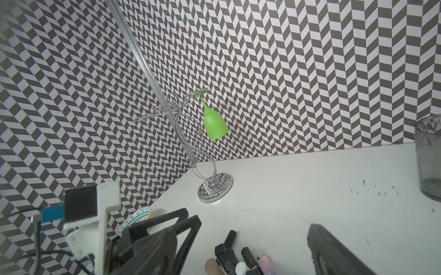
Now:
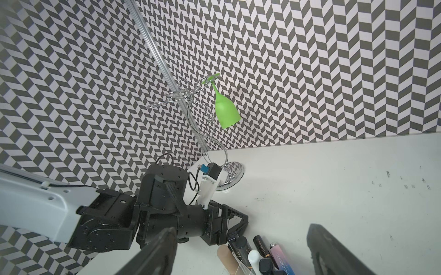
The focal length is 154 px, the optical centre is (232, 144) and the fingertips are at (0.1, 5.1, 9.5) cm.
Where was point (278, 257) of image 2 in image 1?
[266, 268]
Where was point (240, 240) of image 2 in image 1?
[228, 253]
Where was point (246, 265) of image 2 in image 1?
out of view
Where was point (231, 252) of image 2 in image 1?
[219, 266]
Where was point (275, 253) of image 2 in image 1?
[262, 264]
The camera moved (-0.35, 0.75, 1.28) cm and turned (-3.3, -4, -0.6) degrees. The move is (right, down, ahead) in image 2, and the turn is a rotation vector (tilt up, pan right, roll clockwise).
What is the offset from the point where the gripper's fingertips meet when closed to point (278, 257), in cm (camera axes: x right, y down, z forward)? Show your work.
Same point in image 1: (266, 268)
Lens distortion: small
With the camera's turn undone = (266, 268) rotated by (3.3, 4, 0.6) degrees = (274, 256)
Shift in x = 274 - 278 = -4 px, too small to triangulate
Depth ≈ 29.2 cm
Right of the camera ≈ 8.7 cm
Down from the camera ≈ 20.2 cm
From the fingertips = (right, down, depth) - fingertips = (8.7, 20.2, 29.2) - (0.1, 5.1, 9.5) = (8.6, 15.1, 19.7) cm
Between the fingers? no
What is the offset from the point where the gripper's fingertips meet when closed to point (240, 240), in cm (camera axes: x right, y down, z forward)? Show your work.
Same point in image 1: (228, 253)
Lens distortion: small
With the camera's turn undone = (228, 253) rotated by (3.3, 4, 0.6) degrees = (238, 240)
Shift in x = 238 - 240 = -2 px, too small to triangulate
Depth ≈ 27.3 cm
Right of the camera ≈ 1.3 cm
Down from the camera ≈ 16.0 cm
From the fingertips = (right, down, depth) - fingertips = (1.3, 16.0, 27.3) - (0.1, 5.1, 9.5) = (1.2, 10.9, 17.8) cm
Between the fingers? no
